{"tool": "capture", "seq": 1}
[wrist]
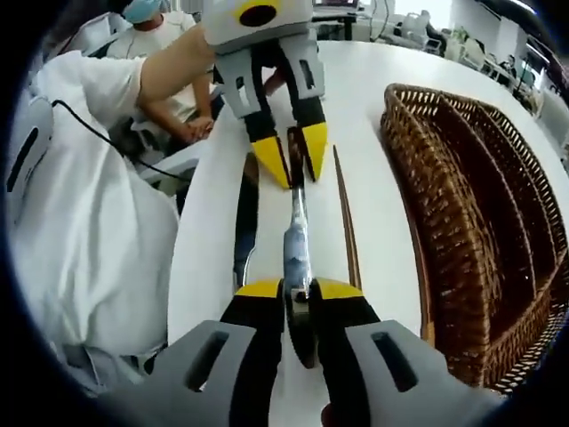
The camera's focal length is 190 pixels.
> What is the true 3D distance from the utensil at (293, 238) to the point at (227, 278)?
Around 2.4 in.
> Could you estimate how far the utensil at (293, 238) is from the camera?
Around 5.4 in.
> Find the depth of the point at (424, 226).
Around 4.8 in.
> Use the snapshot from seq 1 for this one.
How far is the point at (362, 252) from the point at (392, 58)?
Around 20.1 in.
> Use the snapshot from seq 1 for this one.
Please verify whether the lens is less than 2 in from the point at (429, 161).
No.
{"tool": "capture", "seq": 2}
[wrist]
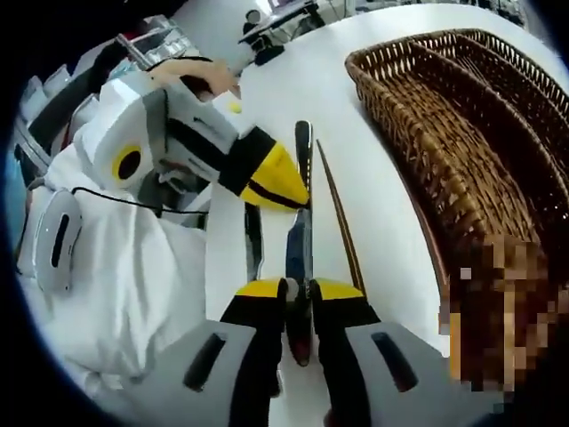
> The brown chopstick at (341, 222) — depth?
Around 5.2 in.
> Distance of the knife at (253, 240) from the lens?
Around 6.4 in.
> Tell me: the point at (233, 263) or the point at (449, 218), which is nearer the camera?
The point at (449, 218).
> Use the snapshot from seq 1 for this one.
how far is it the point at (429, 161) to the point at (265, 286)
Around 5.4 in.
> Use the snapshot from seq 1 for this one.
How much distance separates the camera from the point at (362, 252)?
Around 4.9 in.
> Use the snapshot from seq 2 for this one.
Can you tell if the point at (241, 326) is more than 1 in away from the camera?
Yes.
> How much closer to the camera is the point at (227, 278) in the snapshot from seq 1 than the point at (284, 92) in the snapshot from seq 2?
5.7 in.
